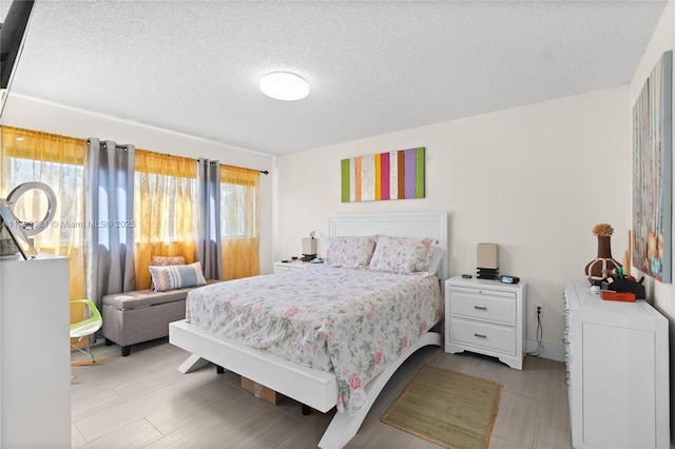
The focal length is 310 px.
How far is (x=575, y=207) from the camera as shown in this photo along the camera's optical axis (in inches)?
112

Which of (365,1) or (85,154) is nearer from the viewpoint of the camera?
(365,1)

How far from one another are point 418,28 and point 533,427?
259cm

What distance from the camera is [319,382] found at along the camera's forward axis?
1.72 metres

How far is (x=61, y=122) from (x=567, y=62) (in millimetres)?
4585

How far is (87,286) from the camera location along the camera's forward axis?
3.26m

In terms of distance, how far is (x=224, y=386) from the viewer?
97.1 inches

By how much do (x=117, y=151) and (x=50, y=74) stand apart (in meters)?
1.12

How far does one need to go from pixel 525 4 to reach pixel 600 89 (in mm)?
1653

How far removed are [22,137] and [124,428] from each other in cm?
279

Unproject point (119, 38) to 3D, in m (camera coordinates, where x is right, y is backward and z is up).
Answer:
(-1.40, -2.00, 1.20)

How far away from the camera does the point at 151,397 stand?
2297mm

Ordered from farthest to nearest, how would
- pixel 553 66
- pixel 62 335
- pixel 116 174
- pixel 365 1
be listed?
pixel 116 174
pixel 553 66
pixel 365 1
pixel 62 335

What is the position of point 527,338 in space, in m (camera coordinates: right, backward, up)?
(1.88, -3.06, -1.13)

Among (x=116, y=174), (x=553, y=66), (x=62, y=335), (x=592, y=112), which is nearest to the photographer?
(x=62, y=335)

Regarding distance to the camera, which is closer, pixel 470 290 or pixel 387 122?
pixel 470 290

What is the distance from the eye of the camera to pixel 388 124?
3.69 m

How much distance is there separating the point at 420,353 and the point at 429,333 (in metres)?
0.23

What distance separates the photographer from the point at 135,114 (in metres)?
3.33

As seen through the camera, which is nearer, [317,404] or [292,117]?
[317,404]

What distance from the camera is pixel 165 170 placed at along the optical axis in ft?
12.7

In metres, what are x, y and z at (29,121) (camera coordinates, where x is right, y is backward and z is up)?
(-2.93, -2.94, 0.98)

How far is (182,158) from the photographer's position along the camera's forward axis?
4.05m
